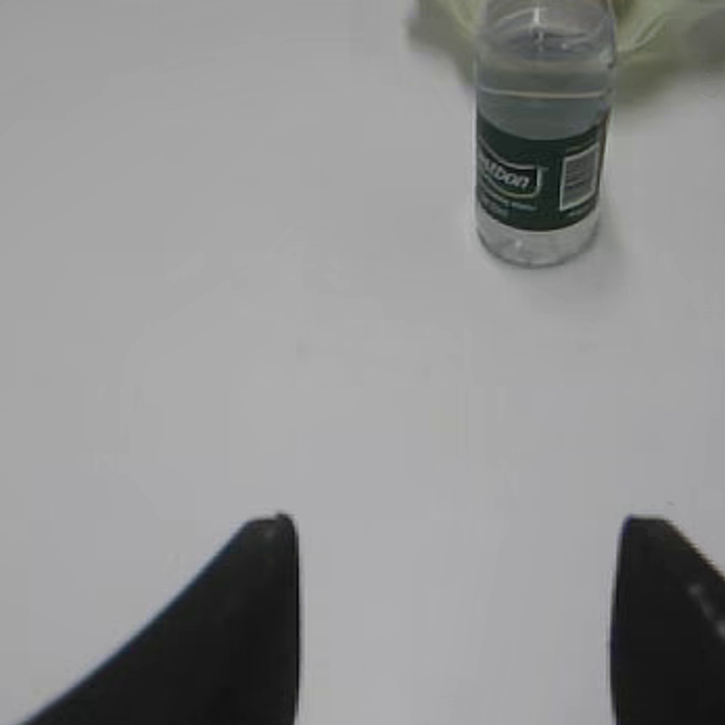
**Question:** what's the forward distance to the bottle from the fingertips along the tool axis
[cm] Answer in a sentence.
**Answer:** Projected onto the approach axis, the distance from the fingertips to the bottle comes to 31.5 cm.

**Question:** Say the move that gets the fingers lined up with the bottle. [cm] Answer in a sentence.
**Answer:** In the wrist camera view, aligning the jaws with the bottle takes a move of 4.1 cm to the right and 3.7 cm up.

